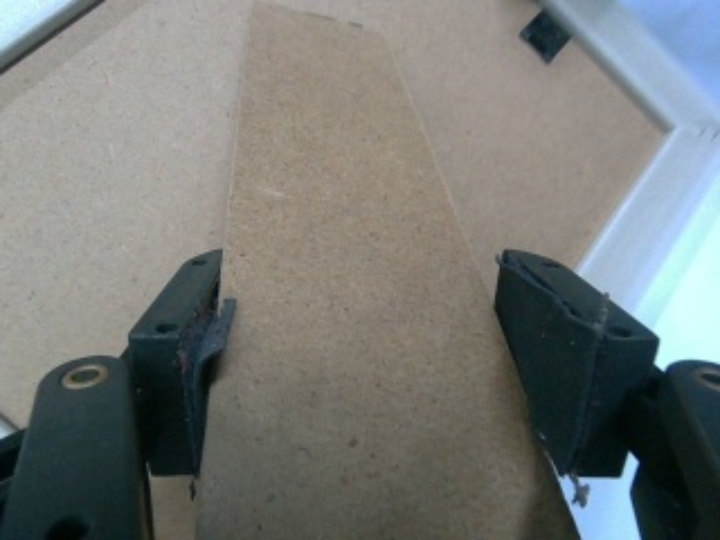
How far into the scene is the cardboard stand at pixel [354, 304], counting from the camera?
About 9 cm
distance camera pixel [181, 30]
About 17 cm
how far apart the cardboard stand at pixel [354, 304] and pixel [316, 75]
About 10 cm
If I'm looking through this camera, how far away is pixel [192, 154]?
About 16 cm
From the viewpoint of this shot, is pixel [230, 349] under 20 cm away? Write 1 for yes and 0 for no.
1
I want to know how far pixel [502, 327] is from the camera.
About 10 cm
